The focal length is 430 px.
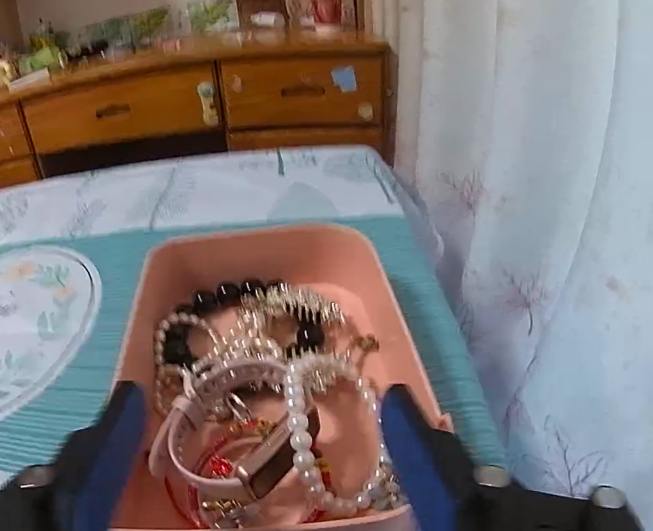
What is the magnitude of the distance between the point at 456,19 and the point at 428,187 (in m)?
0.260

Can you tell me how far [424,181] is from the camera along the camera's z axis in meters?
0.642

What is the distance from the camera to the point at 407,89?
713mm

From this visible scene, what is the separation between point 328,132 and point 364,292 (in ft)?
2.324

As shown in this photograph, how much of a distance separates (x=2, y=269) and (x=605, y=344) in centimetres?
47.8

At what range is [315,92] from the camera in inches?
33.02

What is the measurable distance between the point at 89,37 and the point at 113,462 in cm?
154.2

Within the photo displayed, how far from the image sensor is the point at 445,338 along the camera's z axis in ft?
0.801

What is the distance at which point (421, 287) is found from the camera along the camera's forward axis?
0.919 feet

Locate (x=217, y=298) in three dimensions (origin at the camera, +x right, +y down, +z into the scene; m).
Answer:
(-0.067, 0.020, 0.254)

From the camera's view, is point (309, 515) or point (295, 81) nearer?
point (309, 515)

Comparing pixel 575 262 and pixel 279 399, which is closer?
pixel 279 399

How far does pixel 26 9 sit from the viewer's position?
3.369 ft

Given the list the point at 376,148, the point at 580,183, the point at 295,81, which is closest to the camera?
the point at 580,183

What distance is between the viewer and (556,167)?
0.348 meters

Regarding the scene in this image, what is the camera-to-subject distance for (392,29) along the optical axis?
0.799 m

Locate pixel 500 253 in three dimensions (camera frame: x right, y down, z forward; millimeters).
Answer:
(194, -14, 447)

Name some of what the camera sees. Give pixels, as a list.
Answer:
- white curtain (627, 155)
- pink watch (217, 454)
- pearl bracelet (313, 435)
